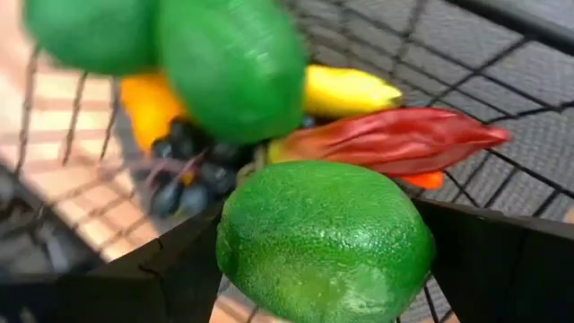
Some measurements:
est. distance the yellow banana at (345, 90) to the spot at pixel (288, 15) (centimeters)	6.1
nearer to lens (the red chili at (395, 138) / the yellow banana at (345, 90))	red chili
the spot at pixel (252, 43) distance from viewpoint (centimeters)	12.1
